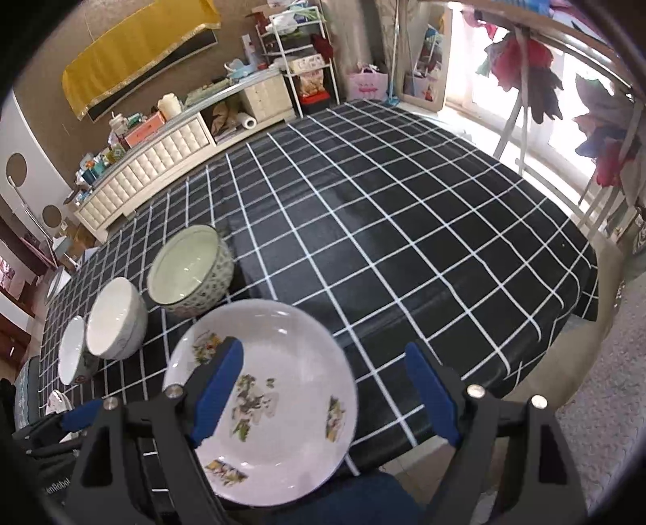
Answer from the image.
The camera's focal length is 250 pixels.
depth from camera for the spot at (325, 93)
It's about 1.377 m away.
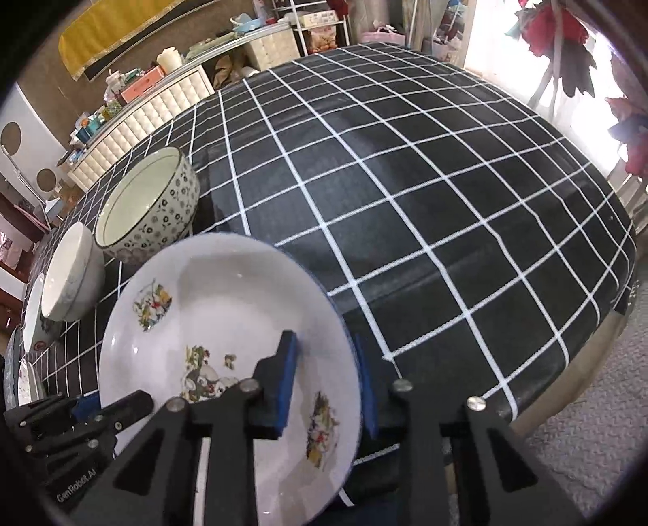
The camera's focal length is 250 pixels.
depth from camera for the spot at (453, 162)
It's about 0.174 m away.
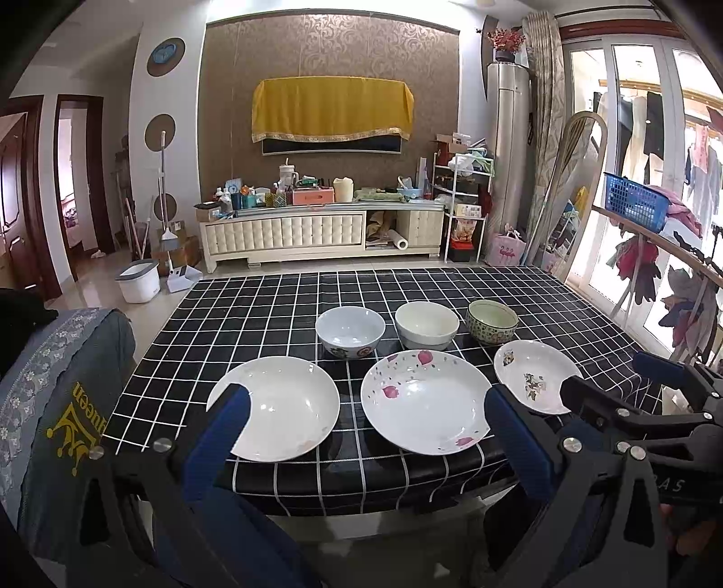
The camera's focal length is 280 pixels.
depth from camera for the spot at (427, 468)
It's about 0.280 m away.
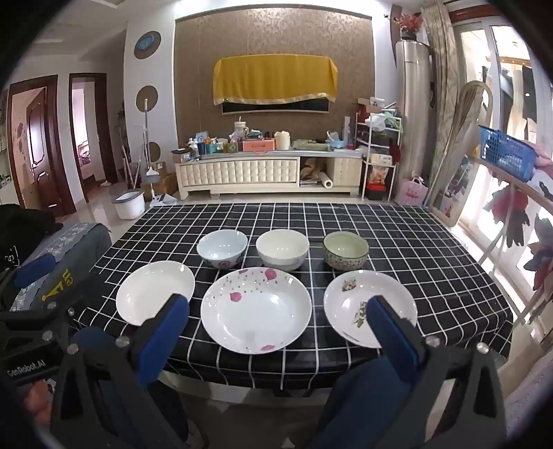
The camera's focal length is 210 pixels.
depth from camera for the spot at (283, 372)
It's about 0.269 m away.
